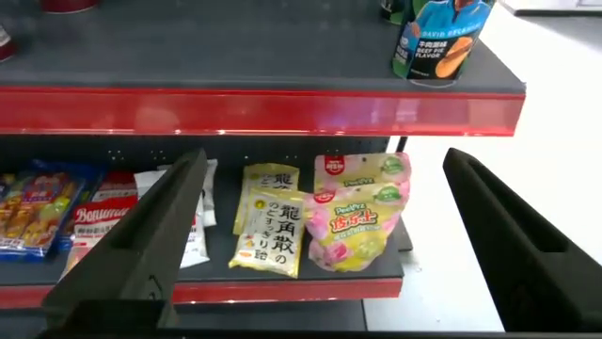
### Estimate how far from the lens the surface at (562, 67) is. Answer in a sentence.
The distance between the camera and the surface at (562, 67) comes out to 7.1 feet.

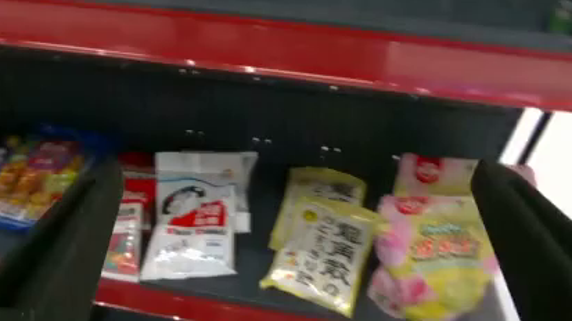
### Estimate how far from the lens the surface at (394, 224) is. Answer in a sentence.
The distance between the camera and the surface at (394, 224) comes out to 1.8 feet.

